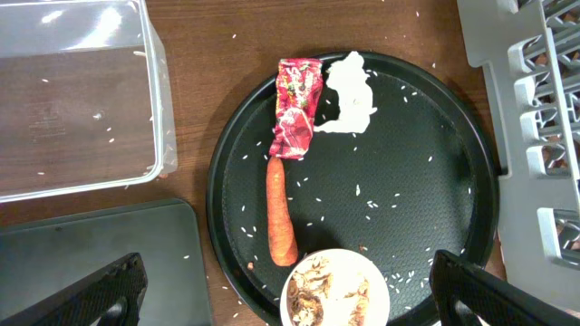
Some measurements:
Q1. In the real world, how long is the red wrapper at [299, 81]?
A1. ~11.7cm

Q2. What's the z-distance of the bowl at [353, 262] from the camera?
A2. ~34.7cm

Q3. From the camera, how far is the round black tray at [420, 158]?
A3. ~38.4cm

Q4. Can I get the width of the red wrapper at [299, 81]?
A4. ~4.7cm

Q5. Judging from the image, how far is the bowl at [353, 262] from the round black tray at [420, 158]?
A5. ~16.0cm

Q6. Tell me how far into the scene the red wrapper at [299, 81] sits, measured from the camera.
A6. ~35.0cm

